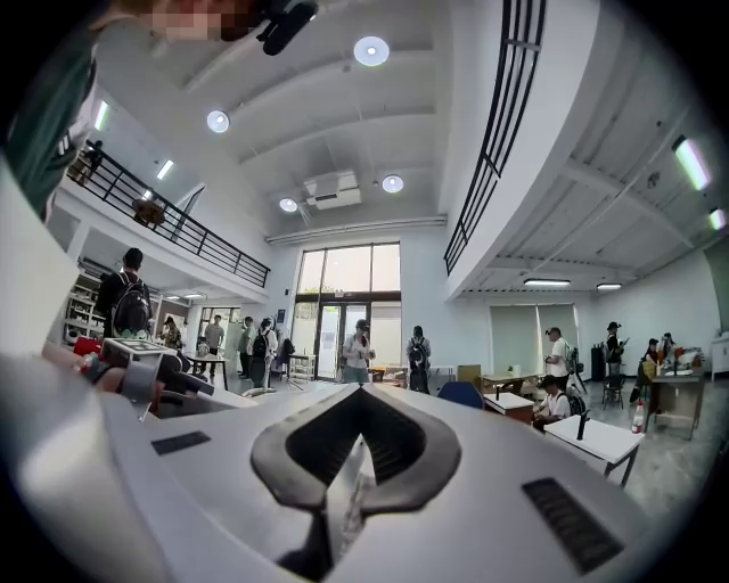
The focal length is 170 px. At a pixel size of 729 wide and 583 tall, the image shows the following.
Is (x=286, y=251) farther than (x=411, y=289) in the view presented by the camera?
Yes

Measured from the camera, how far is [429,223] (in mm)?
4530

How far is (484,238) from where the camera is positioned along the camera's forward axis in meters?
1.897

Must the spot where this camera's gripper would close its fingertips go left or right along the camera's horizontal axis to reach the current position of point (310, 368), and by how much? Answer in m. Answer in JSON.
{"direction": "left", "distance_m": 1.551}

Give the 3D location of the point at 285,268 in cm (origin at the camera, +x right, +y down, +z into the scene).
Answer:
(-272.9, -105.3, 550.9)

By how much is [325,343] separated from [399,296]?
251.3 centimetres

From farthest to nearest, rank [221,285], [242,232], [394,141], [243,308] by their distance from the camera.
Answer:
[243,308] → [242,232] → [221,285] → [394,141]

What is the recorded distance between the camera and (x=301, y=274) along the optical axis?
562.8 centimetres

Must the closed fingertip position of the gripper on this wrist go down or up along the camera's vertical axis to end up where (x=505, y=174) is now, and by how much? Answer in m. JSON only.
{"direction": "up", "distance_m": 1.288}

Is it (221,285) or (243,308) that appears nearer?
(221,285)

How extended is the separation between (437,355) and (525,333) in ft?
8.015

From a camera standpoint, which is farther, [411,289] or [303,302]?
[303,302]

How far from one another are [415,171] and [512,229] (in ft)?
12.398

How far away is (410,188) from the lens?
450.7cm

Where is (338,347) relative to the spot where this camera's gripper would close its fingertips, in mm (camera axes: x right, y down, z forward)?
(-752, 1326, 4647)

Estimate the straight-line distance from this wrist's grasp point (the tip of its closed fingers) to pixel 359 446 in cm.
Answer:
214.0

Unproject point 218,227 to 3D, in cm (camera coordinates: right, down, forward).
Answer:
(-411.1, -201.0, 374.4)

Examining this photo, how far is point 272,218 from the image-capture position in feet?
18.162

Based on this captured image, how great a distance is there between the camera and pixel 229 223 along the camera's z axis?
13.366 ft

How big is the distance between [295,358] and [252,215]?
15.564 feet

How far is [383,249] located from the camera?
527.5 centimetres

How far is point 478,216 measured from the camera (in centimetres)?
222.4

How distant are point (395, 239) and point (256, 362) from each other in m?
4.752

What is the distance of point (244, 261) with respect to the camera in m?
4.675

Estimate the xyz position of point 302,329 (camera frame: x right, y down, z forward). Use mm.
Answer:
(-1951, 942, 5108)

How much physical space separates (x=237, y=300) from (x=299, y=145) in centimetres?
551.6

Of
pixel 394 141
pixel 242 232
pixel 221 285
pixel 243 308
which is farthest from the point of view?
pixel 243 308
